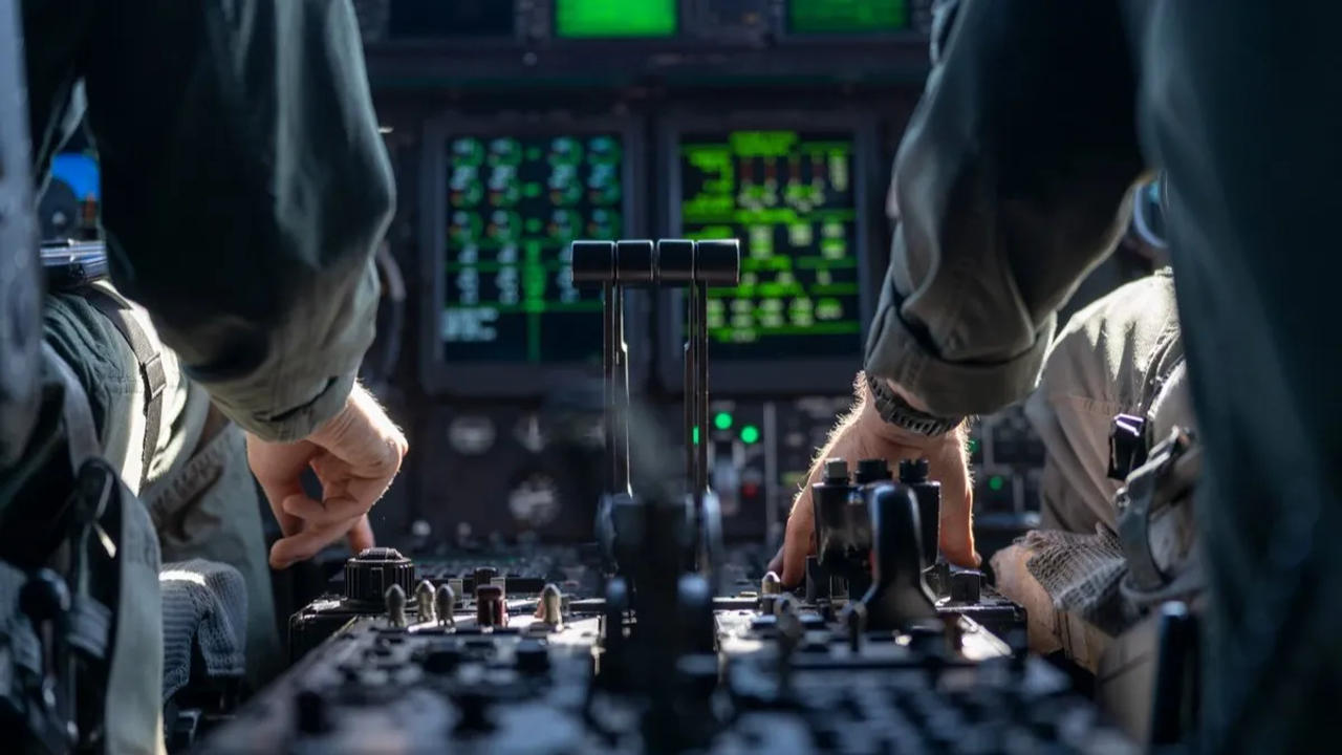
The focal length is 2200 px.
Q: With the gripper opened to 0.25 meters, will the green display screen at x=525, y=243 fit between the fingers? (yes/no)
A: Yes
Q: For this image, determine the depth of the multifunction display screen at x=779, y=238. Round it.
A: 2.1 meters
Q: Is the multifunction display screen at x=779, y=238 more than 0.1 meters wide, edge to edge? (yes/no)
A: Yes
